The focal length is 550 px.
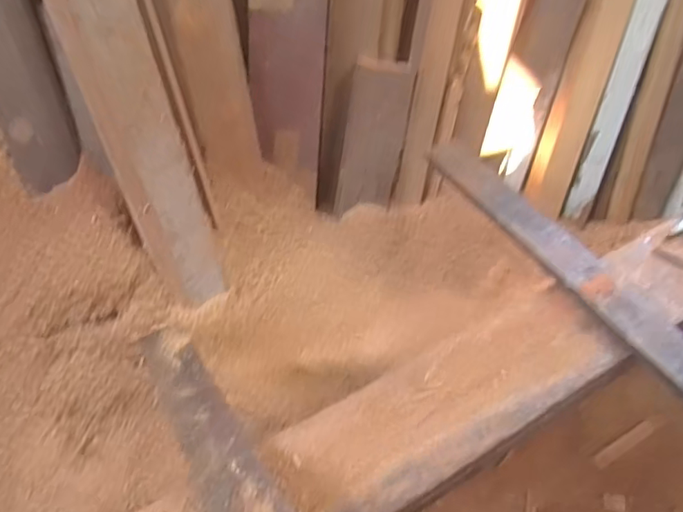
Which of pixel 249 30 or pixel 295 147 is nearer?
pixel 249 30

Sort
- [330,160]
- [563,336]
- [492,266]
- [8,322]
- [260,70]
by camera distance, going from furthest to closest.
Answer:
[492,266], [330,160], [260,70], [8,322], [563,336]

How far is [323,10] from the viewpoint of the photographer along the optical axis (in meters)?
1.128

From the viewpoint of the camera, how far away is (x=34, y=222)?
1038 millimetres

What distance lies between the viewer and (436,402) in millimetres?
812

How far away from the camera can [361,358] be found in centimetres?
119.1

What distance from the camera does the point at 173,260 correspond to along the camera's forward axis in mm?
1081

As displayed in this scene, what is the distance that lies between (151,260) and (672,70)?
1.398m

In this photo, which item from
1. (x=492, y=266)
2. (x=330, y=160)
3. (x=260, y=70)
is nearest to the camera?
(x=260, y=70)

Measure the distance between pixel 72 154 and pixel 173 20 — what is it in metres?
0.317

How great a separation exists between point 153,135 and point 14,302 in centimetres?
41.5

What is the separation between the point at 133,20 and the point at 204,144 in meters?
0.322

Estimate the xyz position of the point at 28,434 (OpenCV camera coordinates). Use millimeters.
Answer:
(-609, 348, 1071)

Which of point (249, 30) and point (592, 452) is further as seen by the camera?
point (592, 452)

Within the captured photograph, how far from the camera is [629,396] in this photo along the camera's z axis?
1439mm

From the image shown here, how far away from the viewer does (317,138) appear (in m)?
1.274

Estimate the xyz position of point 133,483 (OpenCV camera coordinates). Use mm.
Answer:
(-391, 428, 1034)

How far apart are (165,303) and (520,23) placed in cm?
106.6

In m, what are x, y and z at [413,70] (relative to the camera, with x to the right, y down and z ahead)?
(0.163, -0.418, 1.241)

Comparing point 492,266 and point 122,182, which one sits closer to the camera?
point 122,182

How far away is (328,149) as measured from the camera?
1311mm

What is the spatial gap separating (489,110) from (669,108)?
537 mm

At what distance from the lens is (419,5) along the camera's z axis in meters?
1.186
